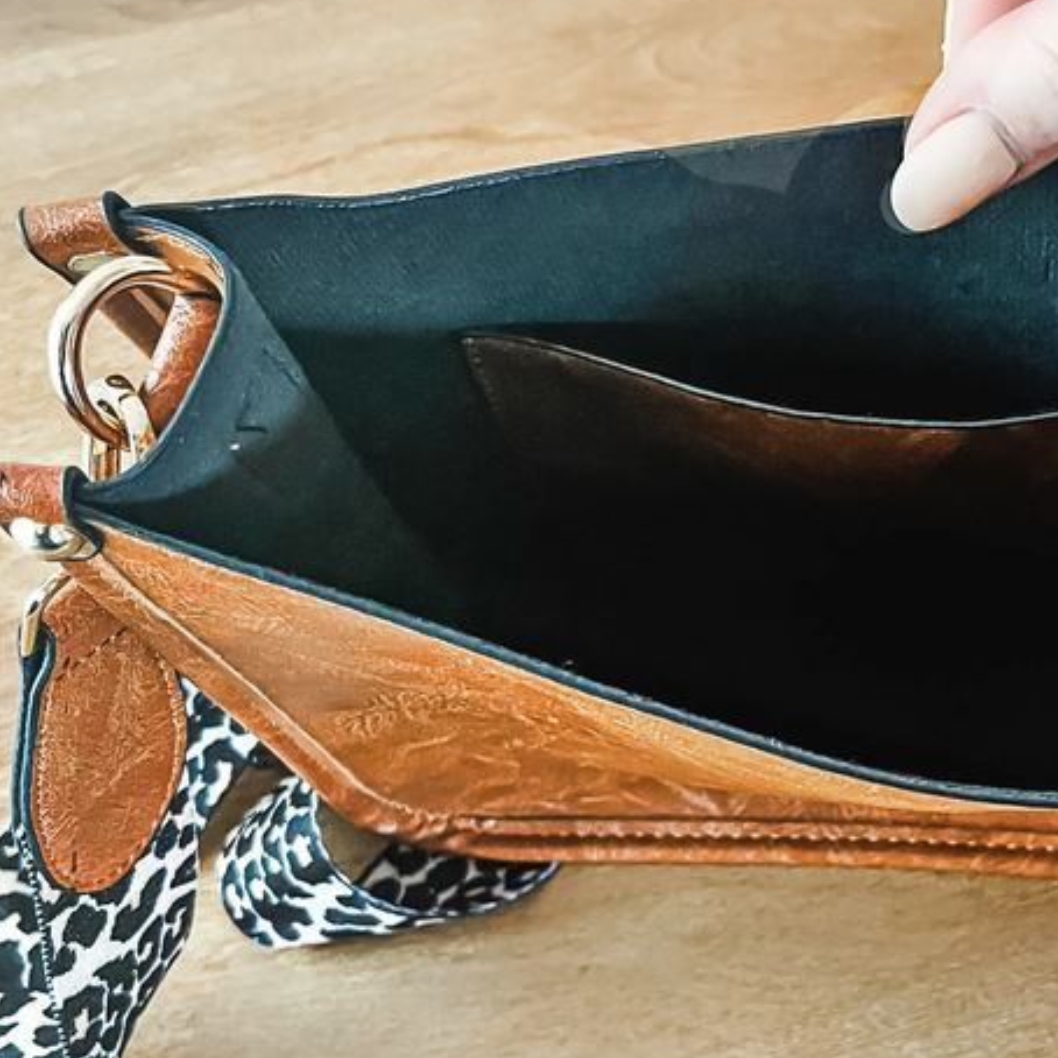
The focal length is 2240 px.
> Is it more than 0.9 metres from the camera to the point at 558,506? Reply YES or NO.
NO.
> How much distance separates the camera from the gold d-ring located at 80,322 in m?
Approximately 0.324 metres.
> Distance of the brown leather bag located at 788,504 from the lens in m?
It's about 0.380 metres away.
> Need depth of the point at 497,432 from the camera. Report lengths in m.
Its depth is about 0.379 metres.
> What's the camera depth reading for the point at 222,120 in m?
Estimated at 0.480 metres.
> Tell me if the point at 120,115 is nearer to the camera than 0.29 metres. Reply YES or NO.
NO.
